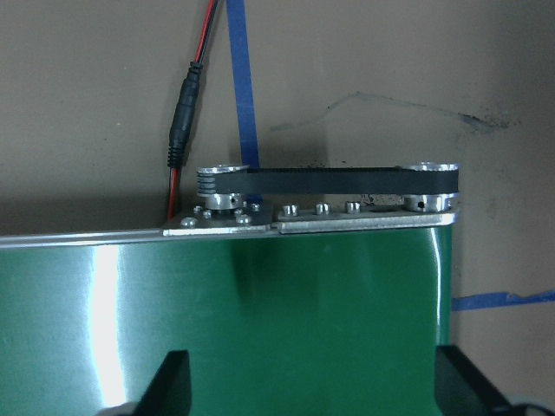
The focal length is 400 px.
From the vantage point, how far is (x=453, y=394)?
0.130 meters

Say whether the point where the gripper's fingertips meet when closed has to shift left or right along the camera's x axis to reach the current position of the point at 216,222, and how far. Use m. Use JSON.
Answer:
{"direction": "left", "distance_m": 0.041}

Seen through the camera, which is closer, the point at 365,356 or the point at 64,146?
the point at 365,356

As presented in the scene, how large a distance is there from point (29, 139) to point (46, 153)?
12 millimetres

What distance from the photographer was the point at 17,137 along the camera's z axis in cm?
22.8

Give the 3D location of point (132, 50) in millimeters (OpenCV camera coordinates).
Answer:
(-84, -86, 223)

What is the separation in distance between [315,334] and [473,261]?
0.420ft

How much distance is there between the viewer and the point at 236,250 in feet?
0.566

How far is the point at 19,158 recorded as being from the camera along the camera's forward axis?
230 mm

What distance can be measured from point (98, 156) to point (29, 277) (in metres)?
0.083

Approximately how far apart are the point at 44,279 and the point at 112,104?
0.343 ft

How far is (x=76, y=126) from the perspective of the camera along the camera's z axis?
228mm

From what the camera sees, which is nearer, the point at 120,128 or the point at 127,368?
the point at 127,368

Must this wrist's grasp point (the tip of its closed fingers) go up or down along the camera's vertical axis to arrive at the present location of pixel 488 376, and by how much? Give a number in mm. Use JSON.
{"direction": "down", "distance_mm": 54}

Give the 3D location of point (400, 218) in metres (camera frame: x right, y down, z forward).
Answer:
(0.050, 0.006, 0.170)

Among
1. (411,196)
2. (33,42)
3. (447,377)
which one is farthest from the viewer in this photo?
(33,42)

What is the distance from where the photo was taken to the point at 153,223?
23.8cm

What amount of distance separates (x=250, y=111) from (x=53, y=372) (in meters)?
0.163

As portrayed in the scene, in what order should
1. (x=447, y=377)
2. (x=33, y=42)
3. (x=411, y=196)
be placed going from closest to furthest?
(x=447, y=377) < (x=411, y=196) < (x=33, y=42)

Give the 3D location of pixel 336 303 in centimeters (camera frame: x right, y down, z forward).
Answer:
(2.4, 4.4, 17.9)

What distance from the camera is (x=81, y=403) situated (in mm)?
184

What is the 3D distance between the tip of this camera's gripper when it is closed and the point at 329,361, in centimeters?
3.0

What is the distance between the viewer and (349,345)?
183 mm

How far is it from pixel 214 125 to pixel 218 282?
0.098 meters

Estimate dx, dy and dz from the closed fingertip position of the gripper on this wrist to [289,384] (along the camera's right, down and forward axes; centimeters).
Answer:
(-0.8, 2.3, 2.6)

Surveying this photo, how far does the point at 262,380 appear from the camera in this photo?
18.5 centimetres
